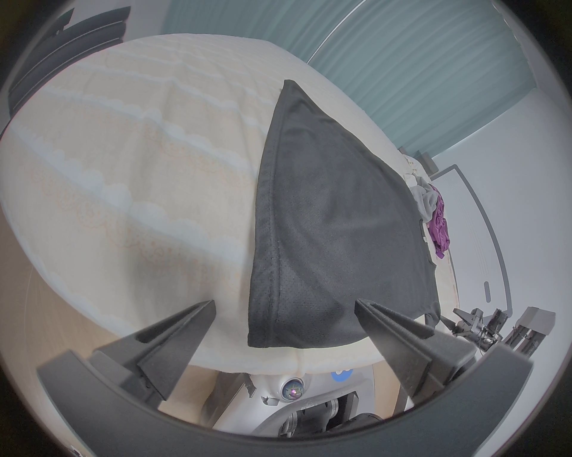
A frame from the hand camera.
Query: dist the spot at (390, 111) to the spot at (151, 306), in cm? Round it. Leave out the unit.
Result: 196
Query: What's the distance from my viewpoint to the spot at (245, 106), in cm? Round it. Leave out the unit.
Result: 17
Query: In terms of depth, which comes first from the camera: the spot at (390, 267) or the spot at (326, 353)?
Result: spot at (326, 353)
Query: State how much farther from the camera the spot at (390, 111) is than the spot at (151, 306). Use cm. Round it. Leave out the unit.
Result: 106
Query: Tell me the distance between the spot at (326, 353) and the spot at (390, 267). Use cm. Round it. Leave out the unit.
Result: 16
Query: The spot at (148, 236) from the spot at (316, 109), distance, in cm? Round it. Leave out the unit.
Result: 36
